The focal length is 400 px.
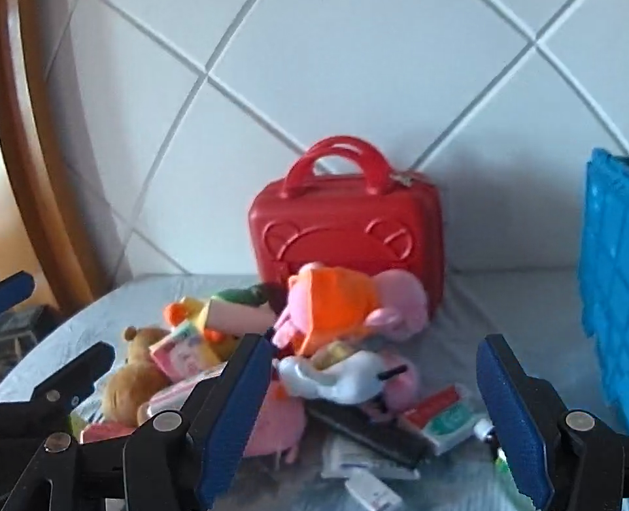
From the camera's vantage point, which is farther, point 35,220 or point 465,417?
point 35,220

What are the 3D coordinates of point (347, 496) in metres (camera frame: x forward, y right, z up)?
(0.407, 0.028, -0.280)

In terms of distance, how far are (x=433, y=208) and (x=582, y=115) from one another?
34.5 centimetres

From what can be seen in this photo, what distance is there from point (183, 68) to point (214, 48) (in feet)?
0.263

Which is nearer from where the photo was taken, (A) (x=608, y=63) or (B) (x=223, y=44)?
(A) (x=608, y=63)

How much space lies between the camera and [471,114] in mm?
624

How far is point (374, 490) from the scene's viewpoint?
0.381 m

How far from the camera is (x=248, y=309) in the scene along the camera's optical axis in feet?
1.912

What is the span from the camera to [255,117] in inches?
28.68

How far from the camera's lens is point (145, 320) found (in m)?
0.811

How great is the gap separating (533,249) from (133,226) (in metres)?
0.917

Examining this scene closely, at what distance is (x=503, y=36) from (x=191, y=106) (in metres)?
0.600

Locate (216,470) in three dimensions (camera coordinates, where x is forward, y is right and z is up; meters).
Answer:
(0.071, -0.021, -0.043)

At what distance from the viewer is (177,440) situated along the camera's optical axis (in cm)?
7.4

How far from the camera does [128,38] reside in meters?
0.705

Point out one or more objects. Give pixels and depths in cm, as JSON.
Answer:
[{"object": "handle", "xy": [374, 168], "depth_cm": 57.0}, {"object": "orange hood", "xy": [335, 305], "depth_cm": 46.9}]

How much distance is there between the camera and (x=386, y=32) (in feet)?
1.953

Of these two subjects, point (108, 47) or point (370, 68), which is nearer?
point (370, 68)
